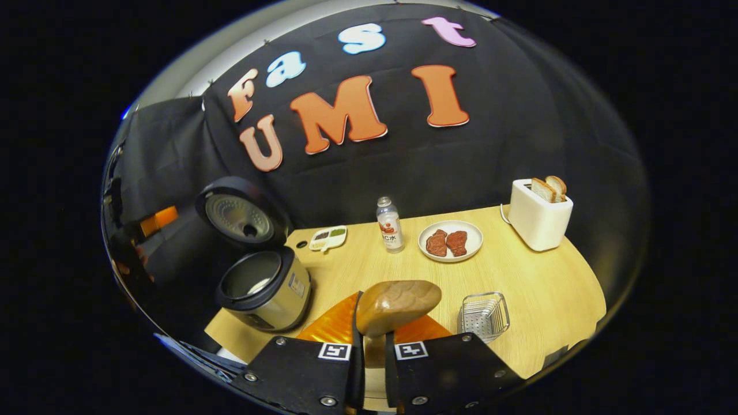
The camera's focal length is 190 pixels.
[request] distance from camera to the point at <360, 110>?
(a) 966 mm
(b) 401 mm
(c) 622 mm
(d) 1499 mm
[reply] (c) 622 mm
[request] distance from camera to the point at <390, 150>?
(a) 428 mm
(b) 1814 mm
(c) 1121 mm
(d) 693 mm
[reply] (d) 693 mm
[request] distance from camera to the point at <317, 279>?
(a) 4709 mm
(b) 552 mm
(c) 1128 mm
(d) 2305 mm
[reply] (b) 552 mm
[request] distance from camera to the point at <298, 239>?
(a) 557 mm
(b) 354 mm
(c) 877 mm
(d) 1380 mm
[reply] (c) 877 mm
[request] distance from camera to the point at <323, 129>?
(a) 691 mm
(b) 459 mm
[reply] (a) 691 mm
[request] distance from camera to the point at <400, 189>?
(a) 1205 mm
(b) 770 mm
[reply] (b) 770 mm
